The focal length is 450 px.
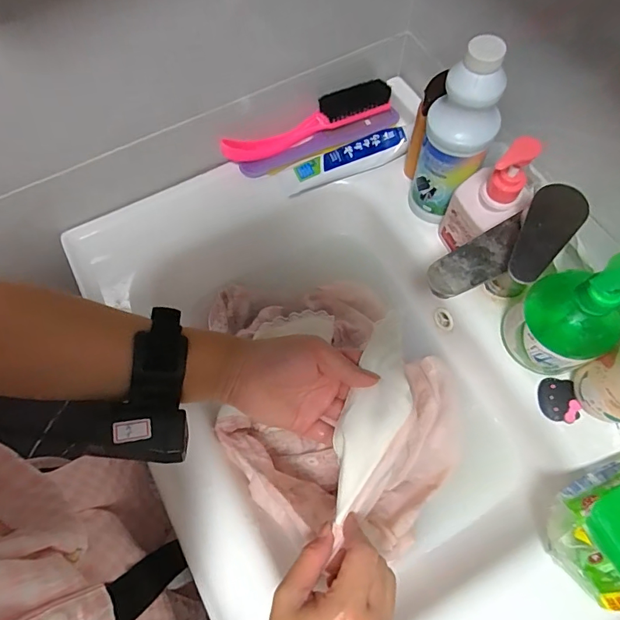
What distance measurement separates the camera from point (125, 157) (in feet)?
1.589

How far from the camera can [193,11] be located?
40.2 centimetres

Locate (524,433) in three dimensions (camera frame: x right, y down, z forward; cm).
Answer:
(22.3, 12.8, 46.6)

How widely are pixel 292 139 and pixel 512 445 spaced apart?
43.3 centimetres

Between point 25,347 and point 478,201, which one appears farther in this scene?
point 478,201

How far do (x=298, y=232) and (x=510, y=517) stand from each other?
0.383 meters

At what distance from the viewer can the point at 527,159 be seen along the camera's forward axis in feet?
1.189

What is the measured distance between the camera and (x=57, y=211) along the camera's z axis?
49.5 centimetres

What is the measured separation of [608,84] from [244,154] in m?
0.377

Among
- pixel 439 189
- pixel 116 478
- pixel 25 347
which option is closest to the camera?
pixel 25 347

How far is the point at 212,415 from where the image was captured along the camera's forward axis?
457mm

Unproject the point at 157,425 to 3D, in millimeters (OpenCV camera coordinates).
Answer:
(-104, 79, 304)

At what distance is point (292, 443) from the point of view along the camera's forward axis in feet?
1.571

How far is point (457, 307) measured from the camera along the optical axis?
50.4 centimetres

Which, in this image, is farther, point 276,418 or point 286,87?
point 286,87

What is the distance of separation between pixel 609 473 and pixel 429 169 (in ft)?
1.064

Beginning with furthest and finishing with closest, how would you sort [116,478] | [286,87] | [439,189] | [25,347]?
[286,87] > [439,189] > [116,478] > [25,347]

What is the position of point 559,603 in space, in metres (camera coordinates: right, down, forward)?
(0.209, 0.247, 0.376)

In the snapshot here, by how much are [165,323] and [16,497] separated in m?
0.147

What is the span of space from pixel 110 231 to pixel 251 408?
0.317 metres

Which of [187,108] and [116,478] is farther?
[187,108]

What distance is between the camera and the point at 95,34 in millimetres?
370

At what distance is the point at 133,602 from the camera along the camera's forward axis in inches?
13.16
